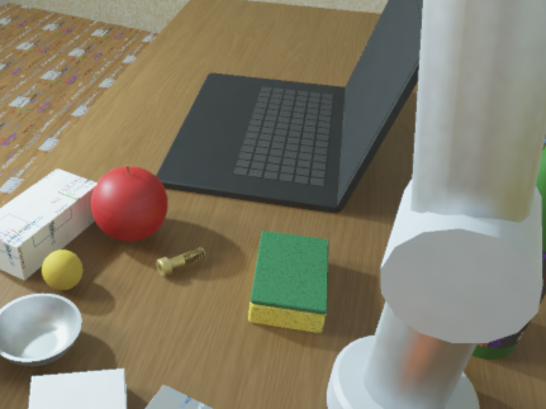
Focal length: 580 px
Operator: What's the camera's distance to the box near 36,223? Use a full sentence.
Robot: The box near 36,223 appears at a camera distance of 0.566 metres.
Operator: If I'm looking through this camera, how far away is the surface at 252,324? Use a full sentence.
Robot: In camera coordinates, the surface at 252,324 has a depth of 0.550 metres.
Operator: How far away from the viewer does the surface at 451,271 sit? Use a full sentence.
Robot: The z-distance from the camera to the surface at 451,271 is 0.348 metres.
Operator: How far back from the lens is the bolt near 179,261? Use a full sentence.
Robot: The camera sees the bolt near 179,261 at a depth of 0.591 metres.
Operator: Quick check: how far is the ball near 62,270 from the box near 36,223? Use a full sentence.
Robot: Measured point to point, the ball near 62,270 and the box near 36,223 are 0.068 metres apart.
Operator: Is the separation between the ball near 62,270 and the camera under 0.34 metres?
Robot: No.
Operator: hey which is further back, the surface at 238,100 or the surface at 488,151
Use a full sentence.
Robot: Of the two, the surface at 238,100 and the surface at 488,151, the farther is the surface at 238,100.
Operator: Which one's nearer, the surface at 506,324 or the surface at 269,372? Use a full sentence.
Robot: Of the surface at 506,324 and the surface at 269,372, the lower depth value goes to the surface at 506,324.
